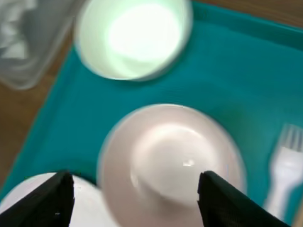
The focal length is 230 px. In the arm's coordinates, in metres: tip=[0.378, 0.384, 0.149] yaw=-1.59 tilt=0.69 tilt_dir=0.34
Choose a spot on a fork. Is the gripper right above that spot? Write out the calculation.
Fork: pixel (287, 159)
Where the gripper would land: (176, 161)
Gap right in the image ~ 0.099 m
Gap up in the image ~ 0.005 m
Image right, in the arm's axes = (cos(yaw), sin(yaw)) = (cos(-1.59), sin(-1.59)) = (-0.019, -1.000)
Image up, in the arm's axes = (-sin(yaw), cos(yaw)) = (1.000, -0.019)
Move = gap right * image right + gap up * image up = 0.099 * (-0.019, -1.000) + 0.005 * (1.000, -0.019) = (0.003, -0.099) m
New position = tip + move = (0.378, 0.384) + (0.003, -0.099) = (0.381, 0.285) m
Length of the move = sqrt(0.003**2 + (-0.099)**2) = 0.099 m
Lined up (within 0.02 m)? 0.099 >= 0.02, so no
